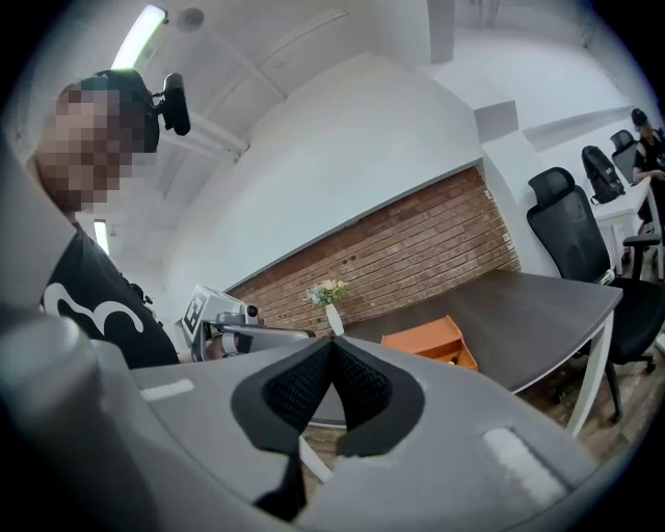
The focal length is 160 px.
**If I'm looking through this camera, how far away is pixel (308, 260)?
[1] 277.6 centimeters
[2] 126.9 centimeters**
2

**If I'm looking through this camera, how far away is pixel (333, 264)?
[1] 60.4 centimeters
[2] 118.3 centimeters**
2

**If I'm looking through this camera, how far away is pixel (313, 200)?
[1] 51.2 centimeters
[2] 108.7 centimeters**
2

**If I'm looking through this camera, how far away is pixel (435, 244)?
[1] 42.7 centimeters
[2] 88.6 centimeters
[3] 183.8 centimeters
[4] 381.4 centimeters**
2

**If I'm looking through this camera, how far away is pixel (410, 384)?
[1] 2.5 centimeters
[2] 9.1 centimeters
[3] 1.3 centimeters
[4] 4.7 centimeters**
4

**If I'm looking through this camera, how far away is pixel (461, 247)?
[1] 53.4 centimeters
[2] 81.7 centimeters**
2

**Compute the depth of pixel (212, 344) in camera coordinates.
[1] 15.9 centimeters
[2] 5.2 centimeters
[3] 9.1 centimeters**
1

